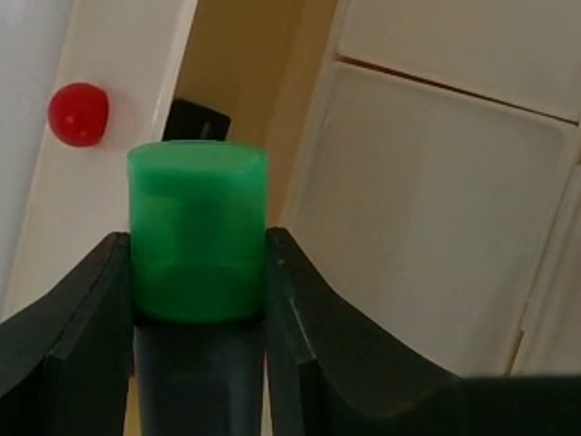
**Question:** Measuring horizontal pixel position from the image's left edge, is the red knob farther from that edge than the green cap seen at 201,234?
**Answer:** no

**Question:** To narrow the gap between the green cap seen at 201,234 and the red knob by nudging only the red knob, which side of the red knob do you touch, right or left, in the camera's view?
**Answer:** left

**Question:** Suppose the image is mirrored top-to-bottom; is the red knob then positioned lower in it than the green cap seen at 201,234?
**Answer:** yes

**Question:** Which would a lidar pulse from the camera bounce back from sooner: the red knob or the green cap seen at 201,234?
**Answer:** the green cap

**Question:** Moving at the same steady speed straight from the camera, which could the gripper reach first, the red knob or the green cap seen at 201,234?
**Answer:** the green cap

